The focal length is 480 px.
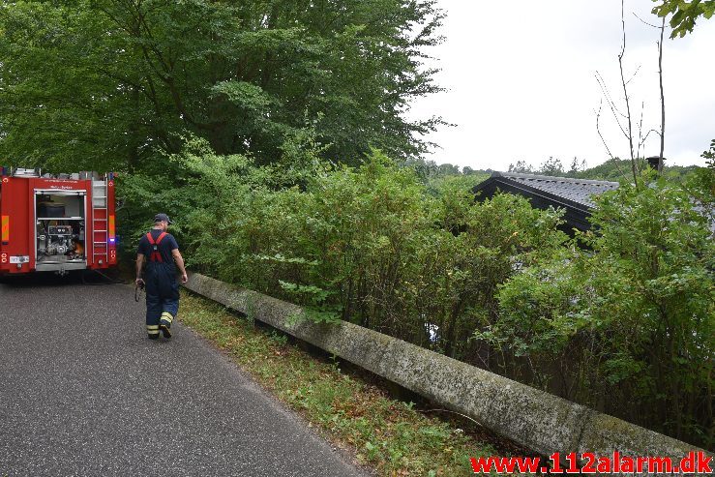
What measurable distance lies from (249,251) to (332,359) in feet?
10.7

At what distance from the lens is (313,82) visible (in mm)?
15102

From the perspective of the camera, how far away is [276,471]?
139 inches

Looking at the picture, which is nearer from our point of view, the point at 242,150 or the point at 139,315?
the point at 139,315

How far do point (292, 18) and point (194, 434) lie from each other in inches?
616

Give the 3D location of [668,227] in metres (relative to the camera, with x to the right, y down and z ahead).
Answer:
(2.06, -0.07, 3.21)

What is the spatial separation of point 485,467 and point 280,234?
200 inches

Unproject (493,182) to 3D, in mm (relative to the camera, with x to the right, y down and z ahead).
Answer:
(3008, -1237, 10688)

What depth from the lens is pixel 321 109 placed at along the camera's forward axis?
16.1 metres

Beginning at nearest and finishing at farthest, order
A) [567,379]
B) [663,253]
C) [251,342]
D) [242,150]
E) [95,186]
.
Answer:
[663,253]
[567,379]
[251,342]
[95,186]
[242,150]

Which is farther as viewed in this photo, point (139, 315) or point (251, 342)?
point (139, 315)

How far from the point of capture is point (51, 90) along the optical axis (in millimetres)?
15508

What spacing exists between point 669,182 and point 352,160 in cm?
1397

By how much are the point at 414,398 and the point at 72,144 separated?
16.3 m

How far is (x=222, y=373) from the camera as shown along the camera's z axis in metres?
5.79

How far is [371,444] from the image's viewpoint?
397cm

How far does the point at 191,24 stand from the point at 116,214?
6557mm

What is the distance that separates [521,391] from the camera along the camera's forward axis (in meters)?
3.79

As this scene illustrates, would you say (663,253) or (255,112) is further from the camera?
(255,112)

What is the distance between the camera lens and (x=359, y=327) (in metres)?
5.81

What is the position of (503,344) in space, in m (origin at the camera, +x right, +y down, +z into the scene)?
(1.40, 1.02, 4.64)

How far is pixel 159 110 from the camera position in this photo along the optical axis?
16234 mm

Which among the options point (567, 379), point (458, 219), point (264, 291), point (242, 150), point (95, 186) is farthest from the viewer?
point (242, 150)
